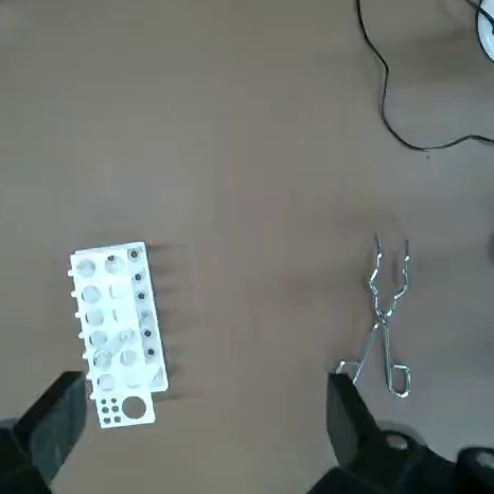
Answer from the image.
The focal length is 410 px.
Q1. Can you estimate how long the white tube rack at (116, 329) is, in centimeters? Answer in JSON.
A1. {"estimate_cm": 22.8}

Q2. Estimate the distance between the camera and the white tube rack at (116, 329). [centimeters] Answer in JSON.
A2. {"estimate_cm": 50.4}

